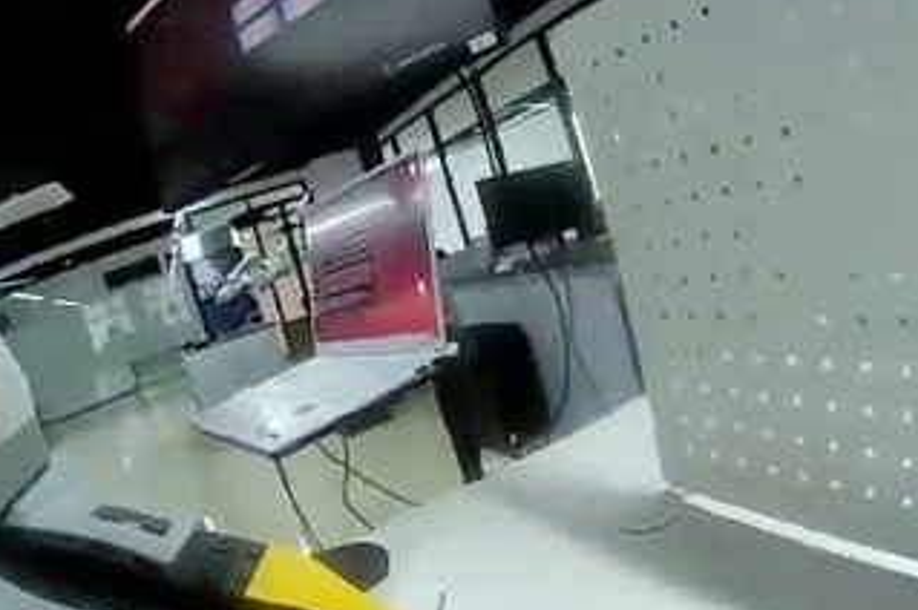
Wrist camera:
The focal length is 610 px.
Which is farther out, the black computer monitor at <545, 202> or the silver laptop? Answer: The black computer monitor
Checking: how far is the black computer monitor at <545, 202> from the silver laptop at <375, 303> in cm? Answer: 222.3 centimetres
